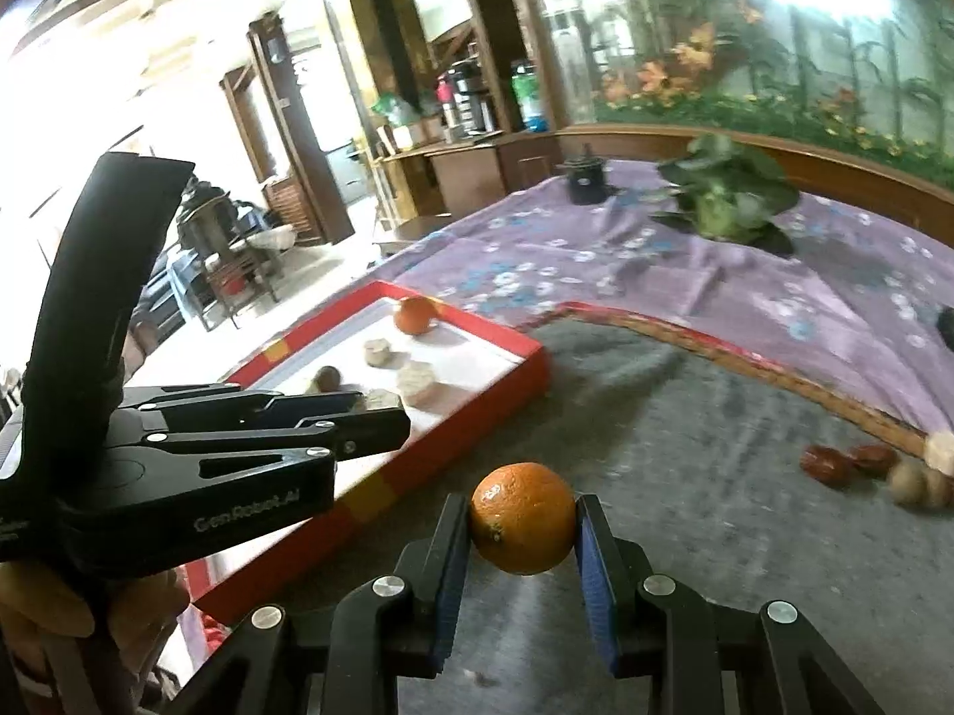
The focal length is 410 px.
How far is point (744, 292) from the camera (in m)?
0.306
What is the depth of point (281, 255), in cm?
363.3
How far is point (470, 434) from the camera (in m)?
0.238
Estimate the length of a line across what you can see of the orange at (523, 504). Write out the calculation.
True size ≈ 3.3 cm
Edges: (523, 462), (523, 574)
Size in the image = 574 - 462 = 112 px
